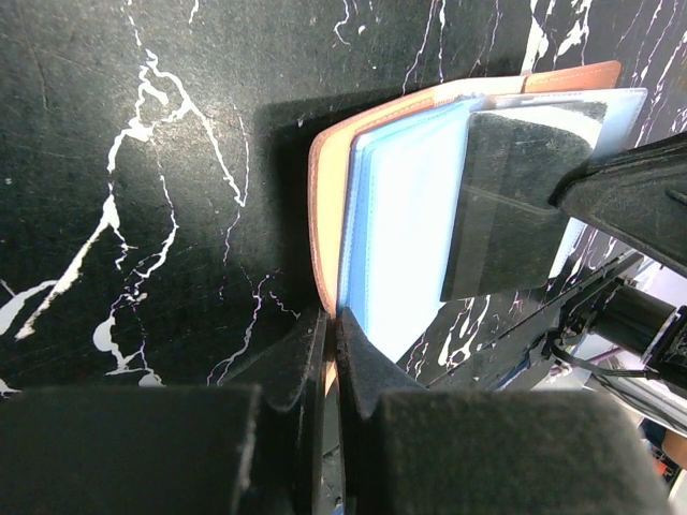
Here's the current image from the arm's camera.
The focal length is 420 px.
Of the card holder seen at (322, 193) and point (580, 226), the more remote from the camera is point (580, 226).
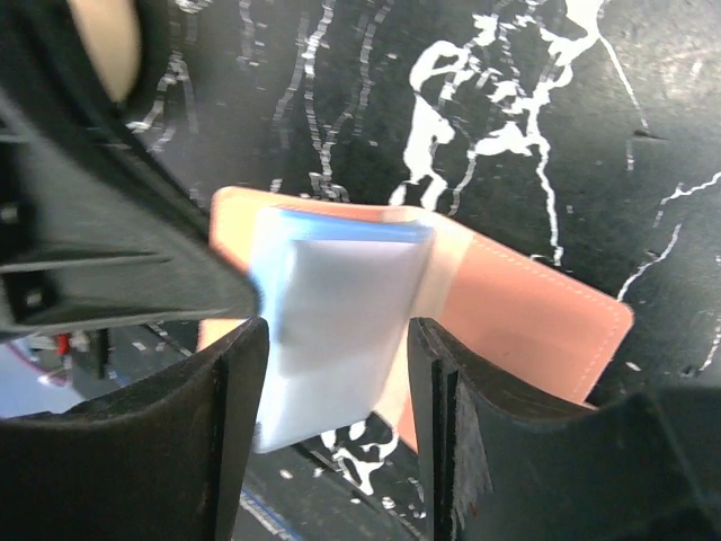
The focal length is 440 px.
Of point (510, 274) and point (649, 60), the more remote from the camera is point (510, 274).
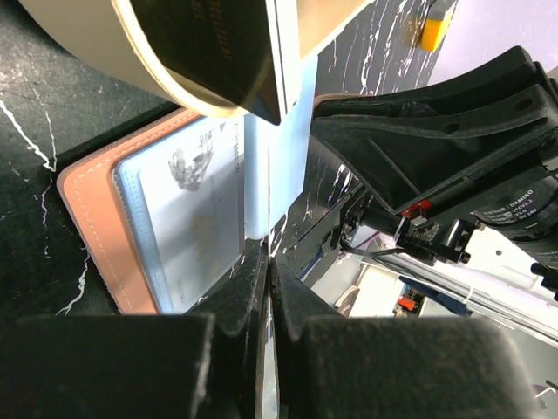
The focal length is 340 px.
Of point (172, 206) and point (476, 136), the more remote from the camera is point (476, 136).
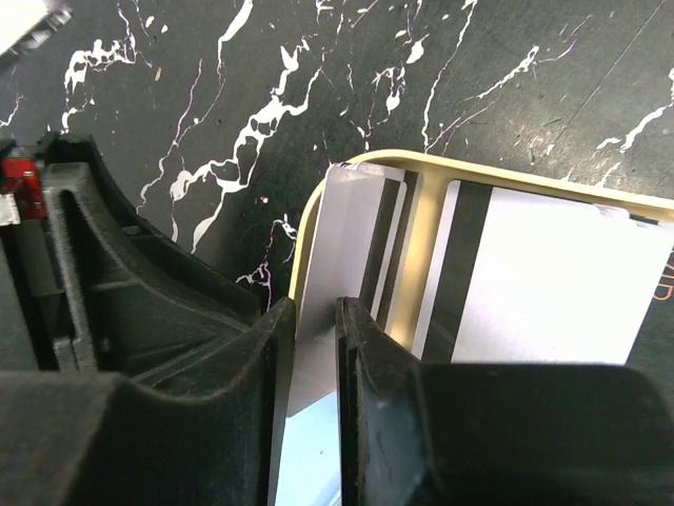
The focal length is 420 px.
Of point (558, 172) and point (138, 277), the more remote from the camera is point (558, 172).
